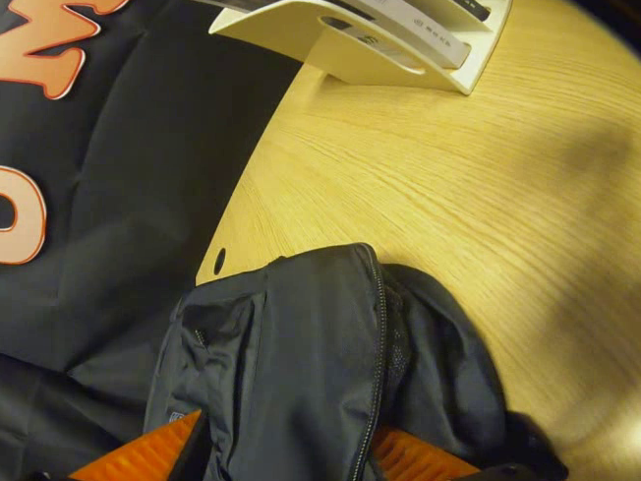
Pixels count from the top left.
Camera-to-table at pixel (470, 213) range? Say it as you would aloud.
Answer: Eighteen centimetres
Range to the surface at (59, 147)? Say it as you would aloud.
Answer: Forty-two centimetres
Give me the depth of the surface at (231, 67). Say it as you would aloud.
Answer: Fifty-one centimetres
What depth does the camera see the surface at (512, 321) at? Say it as you would aloud.
Answer: Fourteen centimetres
I'm trying to figure out how much farther back the surface at (217, 83) is than the surface at (132, 69). Any idea? Say it as you would aloud.
Answer: Ten centimetres
I'd like the distance from the camera to the surface at (157, 72). Say it as you would aloud.
Answer: Forty-four centimetres
What's the depth to the surface at (321, 171)? Say it as you would aloud.
Answer: Thirty-five centimetres
